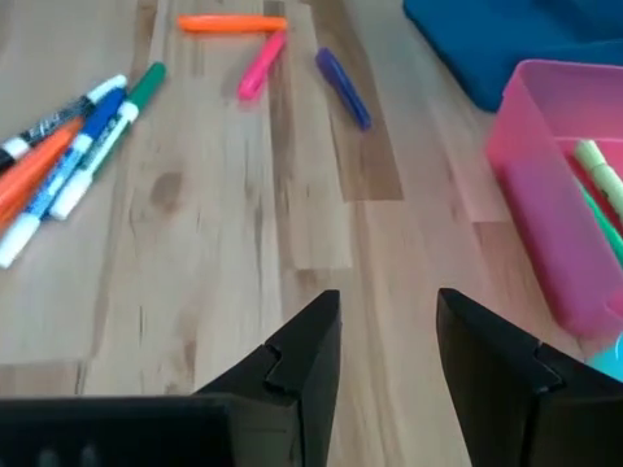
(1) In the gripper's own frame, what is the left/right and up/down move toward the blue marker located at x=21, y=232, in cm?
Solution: 18.5 cm to the left; 2.1 cm down
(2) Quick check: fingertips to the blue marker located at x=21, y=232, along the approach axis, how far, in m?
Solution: 0.108 m
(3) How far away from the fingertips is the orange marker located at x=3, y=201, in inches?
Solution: 9.2 in
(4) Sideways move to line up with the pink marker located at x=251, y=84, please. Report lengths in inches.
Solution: 3.4 in to the left
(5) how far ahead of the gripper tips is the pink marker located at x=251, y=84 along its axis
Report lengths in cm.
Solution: 23.2 cm
